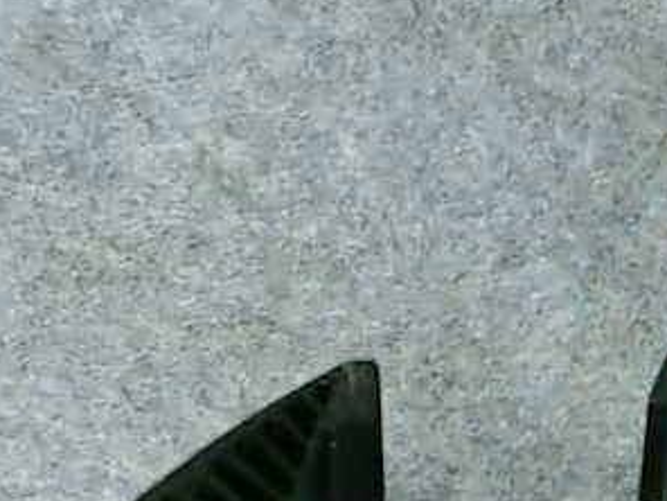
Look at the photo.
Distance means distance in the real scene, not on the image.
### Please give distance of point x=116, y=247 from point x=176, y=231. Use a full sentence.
The actual distance between point x=116, y=247 and point x=176, y=231 is close to 1.4 centimetres.

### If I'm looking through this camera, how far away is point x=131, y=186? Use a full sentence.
From the lens, point x=131, y=186 is about 22.8 centimetres away.

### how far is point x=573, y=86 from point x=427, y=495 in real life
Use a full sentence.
As the crow flies, point x=427, y=495 to point x=573, y=86 is 10.2 centimetres.

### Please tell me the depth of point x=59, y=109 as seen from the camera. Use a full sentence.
Point x=59, y=109 lies at roughly 22.4 centimetres from the camera.

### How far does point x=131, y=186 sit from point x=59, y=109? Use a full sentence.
A straight line from point x=59, y=109 to point x=131, y=186 would be 2.2 centimetres long.

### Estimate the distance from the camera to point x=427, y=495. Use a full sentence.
Seen from the camera, point x=427, y=495 lies at a depth of 24.5 centimetres.

